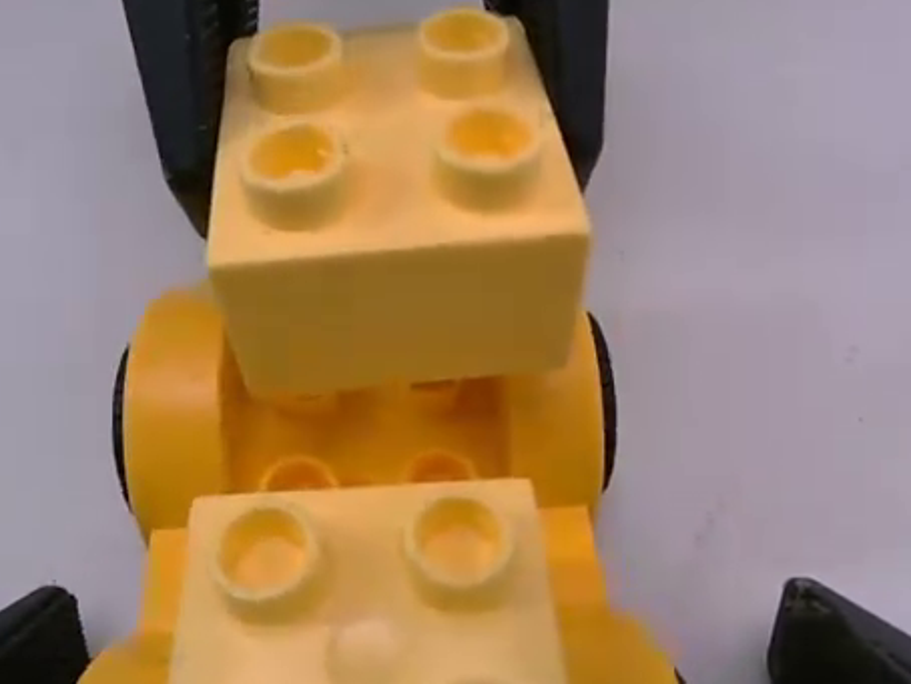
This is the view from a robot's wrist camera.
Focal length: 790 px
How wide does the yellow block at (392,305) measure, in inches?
1.3 inches
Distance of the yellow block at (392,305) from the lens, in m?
0.070 metres
